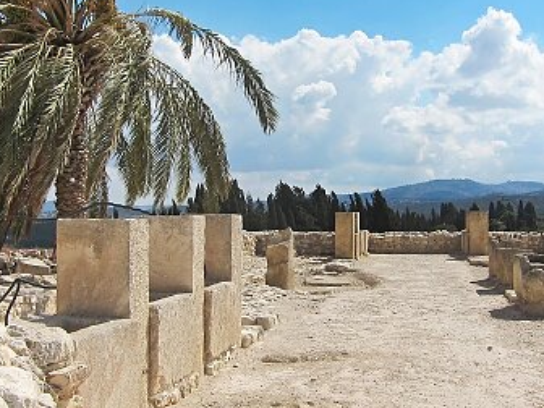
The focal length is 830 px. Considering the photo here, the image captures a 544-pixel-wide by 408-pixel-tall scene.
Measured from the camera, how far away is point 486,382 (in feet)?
26.8

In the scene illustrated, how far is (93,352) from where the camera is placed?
5.63 m

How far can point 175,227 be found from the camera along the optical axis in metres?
8.13

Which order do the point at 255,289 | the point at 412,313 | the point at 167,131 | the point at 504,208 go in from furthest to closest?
the point at 504,208, the point at 255,289, the point at 412,313, the point at 167,131

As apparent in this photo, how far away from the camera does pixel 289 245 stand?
16.3m

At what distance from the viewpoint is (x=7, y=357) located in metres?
4.46

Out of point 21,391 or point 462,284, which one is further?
point 462,284

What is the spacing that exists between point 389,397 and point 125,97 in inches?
181

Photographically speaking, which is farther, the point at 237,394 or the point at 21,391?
the point at 237,394

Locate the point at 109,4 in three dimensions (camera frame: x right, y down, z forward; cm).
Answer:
(-216, -266, 1094)

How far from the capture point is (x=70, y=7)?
1069 centimetres

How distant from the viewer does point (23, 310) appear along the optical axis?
10.5 metres

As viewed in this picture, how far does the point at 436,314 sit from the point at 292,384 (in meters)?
5.55

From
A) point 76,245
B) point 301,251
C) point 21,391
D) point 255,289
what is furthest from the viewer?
point 301,251

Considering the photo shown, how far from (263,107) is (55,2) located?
10.3 feet

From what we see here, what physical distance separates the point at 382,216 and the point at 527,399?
2911 cm

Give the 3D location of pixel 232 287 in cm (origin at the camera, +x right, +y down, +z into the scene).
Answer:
(-46, 97, 960)

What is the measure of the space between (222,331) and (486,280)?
10.3 m

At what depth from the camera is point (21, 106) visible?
8723 millimetres

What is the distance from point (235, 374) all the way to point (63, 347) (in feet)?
12.8

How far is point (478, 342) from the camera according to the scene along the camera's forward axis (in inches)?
414

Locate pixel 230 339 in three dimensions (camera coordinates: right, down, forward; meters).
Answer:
(-0.47, 1.54, 9.41)

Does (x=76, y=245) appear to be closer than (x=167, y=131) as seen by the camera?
Yes
